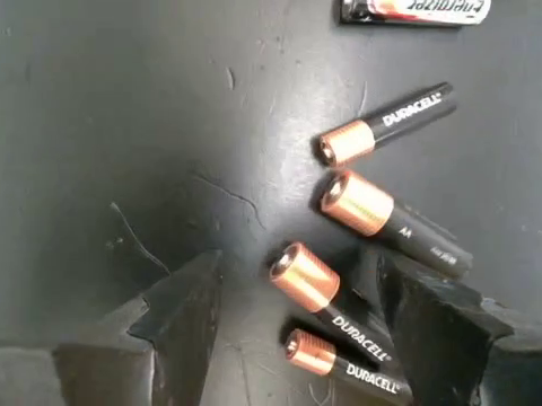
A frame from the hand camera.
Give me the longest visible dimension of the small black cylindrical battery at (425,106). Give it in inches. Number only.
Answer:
1.8
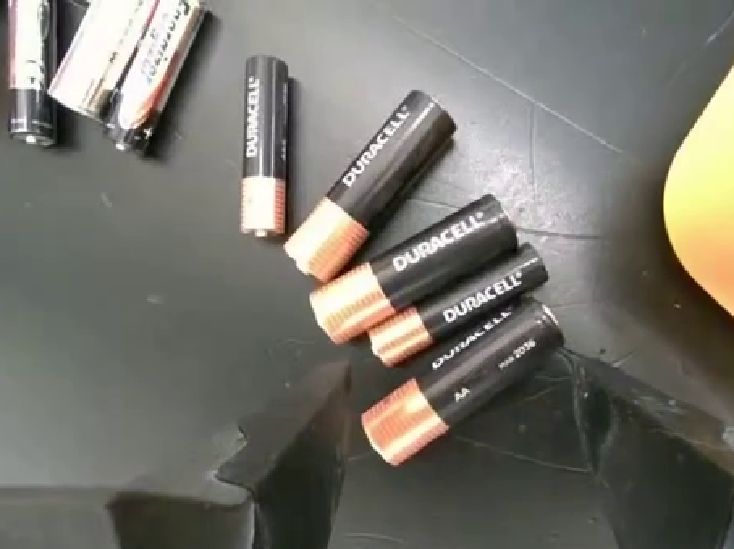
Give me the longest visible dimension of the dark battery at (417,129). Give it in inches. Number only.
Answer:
2.0
